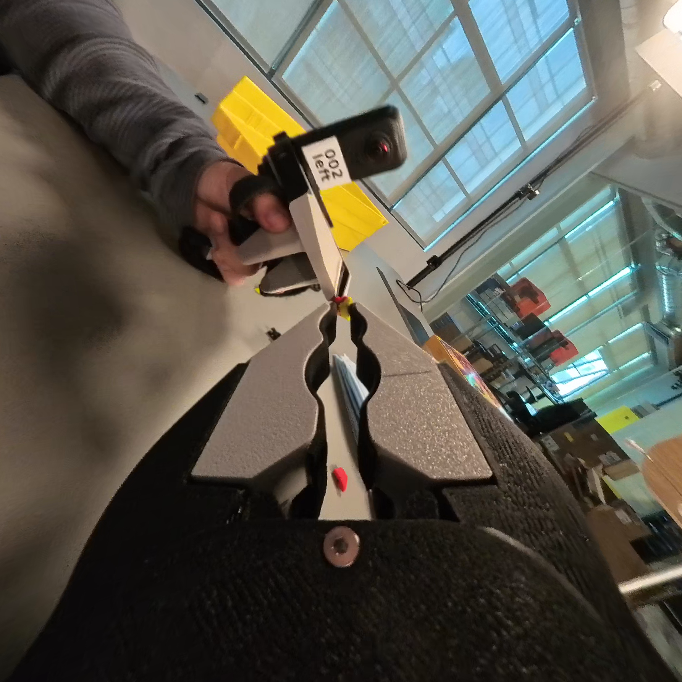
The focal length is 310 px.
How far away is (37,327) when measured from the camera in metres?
0.14

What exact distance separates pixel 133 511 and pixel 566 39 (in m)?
4.03

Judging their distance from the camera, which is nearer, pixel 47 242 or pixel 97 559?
pixel 97 559

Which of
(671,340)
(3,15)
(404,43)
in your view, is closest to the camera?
(3,15)

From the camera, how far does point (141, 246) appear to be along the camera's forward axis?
218 mm

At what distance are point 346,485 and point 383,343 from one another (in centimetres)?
14.4

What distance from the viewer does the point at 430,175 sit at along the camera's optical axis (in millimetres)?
3051

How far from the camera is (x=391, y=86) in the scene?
248.1 centimetres

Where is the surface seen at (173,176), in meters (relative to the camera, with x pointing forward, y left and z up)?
(0.230, 0.126, 0.124)

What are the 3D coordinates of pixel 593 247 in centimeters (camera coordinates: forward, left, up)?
(414.2, -347.2, 128.9)

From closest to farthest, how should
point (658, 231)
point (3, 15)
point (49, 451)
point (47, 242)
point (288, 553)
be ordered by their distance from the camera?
point (288, 553) < point (49, 451) < point (47, 242) < point (3, 15) < point (658, 231)

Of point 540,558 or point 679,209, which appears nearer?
point 540,558

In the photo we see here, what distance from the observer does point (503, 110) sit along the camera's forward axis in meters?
2.77

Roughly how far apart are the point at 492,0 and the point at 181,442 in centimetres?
358.0

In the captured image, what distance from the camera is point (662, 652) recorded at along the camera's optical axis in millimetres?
2972

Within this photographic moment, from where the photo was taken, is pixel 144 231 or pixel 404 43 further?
pixel 404 43

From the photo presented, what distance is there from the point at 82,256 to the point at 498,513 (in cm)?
23.1

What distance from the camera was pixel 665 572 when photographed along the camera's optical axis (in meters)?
0.31

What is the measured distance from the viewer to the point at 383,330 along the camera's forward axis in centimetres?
11.2

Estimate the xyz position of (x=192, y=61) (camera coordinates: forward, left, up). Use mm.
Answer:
(2067, 1014, 1916)

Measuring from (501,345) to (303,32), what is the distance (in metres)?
4.36

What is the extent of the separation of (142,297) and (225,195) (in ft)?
0.30

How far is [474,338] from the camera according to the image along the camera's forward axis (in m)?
4.63
